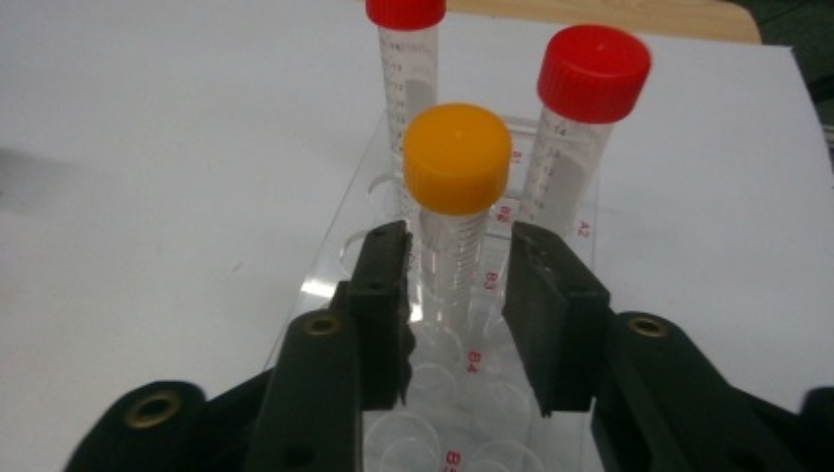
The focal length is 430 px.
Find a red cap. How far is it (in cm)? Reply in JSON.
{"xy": [598, 59], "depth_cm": 8.2}
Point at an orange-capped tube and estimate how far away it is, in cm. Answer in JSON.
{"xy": [455, 142], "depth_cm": 7.9}
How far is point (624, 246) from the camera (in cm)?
20.5
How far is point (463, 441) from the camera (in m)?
0.14
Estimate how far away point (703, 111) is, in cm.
25.3
